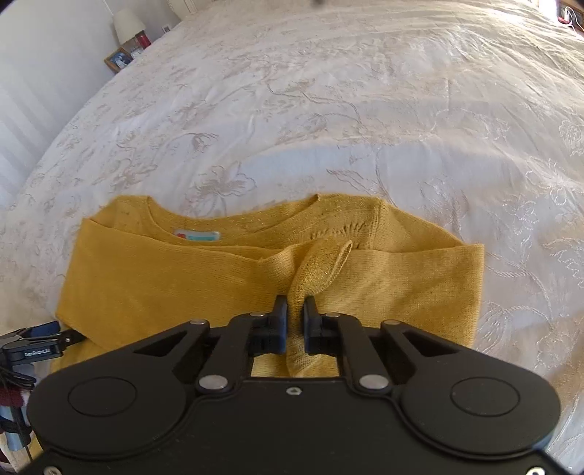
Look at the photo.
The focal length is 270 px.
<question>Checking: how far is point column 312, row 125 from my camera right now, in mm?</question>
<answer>It's 265 millimetres away.</answer>
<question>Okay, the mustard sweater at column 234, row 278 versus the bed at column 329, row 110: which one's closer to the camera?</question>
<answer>Should be the mustard sweater.</answer>
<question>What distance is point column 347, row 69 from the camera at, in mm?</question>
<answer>About 323 millimetres from the camera.</answer>
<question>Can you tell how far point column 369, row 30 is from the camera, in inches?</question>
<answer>It's 15.9 inches away.</answer>
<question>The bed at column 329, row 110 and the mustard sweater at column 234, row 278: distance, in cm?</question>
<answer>Straight line: 20.5 centimetres.</answer>
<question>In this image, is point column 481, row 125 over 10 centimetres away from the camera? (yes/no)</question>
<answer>Yes</answer>
